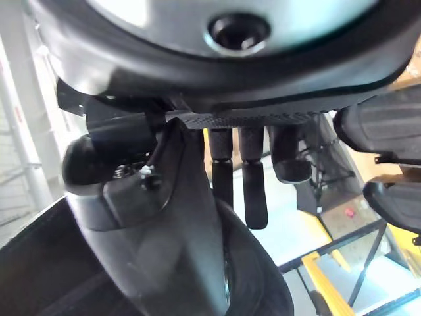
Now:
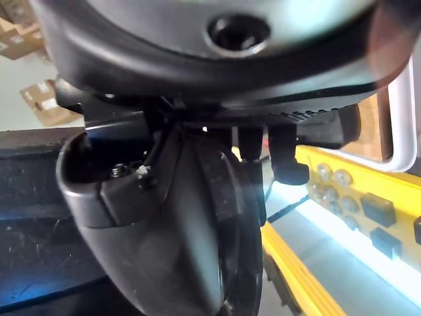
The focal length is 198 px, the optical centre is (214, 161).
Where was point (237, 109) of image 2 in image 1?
on the gripper
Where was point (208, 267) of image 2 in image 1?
moved
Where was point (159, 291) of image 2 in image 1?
moved
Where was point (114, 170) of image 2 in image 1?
on the gripper
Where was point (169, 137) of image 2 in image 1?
on the gripper
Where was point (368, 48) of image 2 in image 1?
moved
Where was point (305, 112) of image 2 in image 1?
on the gripper
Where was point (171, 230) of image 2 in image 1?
on the gripper
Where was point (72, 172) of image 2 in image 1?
on the gripper
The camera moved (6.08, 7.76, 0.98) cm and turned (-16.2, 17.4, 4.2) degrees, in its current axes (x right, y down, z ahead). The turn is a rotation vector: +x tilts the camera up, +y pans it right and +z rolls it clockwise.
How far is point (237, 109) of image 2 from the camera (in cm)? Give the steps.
In image 1: it moves with the camera, so can't triangulate
Estimated depth ≈ 7.6 cm
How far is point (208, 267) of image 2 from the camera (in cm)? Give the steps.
In image 1: it moved, so can't triangulate
Estimated depth ≈ 8.4 cm
